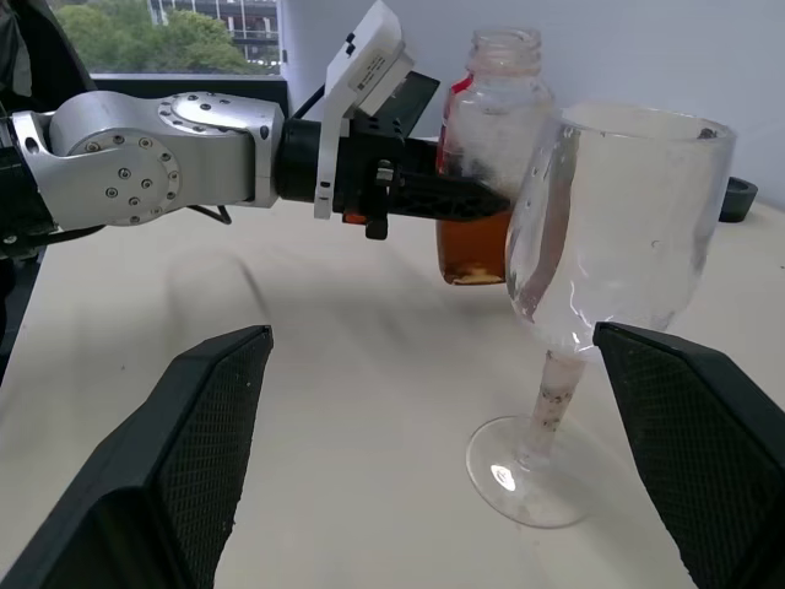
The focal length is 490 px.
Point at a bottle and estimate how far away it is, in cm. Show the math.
Location: (497, 109)
Edge pixels: (450, 282), (520, 29)
Size in pixels = √((520 - 450)² + (282 - 29)²) = 263 px
Physical size ≈ 16.9 cm
Distance from the camera = focal length × physical size / size in pixels = 490 × 16.9 / 263 = 31.5 cm
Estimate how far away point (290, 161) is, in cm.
30.0
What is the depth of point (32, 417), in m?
0.267
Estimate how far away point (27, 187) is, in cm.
24.8
